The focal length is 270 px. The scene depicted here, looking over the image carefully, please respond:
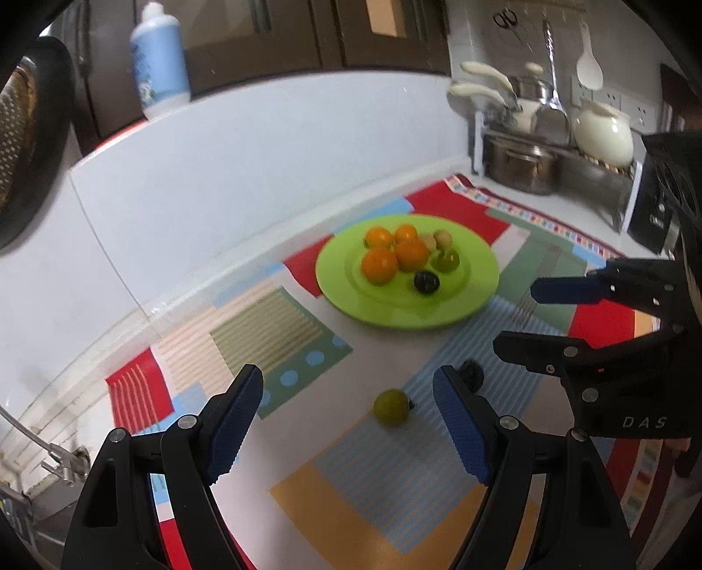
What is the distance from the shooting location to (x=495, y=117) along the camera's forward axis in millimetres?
477

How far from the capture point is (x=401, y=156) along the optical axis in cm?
41.6

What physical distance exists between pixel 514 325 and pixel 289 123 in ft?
1.11

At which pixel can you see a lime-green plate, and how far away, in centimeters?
(395,311), 25.8 centimeters

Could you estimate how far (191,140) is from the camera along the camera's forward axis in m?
0.21

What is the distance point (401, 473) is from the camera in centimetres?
15.9

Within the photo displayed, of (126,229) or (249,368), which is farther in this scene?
(126,229)

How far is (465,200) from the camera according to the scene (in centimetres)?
45.0

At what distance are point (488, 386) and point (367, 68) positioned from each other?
505mm

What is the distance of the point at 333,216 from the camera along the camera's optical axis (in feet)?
1.21

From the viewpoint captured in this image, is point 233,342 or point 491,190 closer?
point 233,342

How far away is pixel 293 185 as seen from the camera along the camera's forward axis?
0.32m

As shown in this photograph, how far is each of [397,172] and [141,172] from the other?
39.3 cm

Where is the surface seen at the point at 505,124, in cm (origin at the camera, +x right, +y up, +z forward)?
(35.7, 39.4, 44.1)

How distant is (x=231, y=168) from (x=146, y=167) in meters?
0.10

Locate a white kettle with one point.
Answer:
[603,135]

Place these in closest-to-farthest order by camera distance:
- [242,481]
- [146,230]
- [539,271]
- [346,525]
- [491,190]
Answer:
[346,525] → [242,481] → [146,230] → [539,271] → [491,190]

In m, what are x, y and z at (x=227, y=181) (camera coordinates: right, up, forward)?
(-0.135, 0.130, 0.261)

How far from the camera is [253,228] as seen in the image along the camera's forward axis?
0.31 m
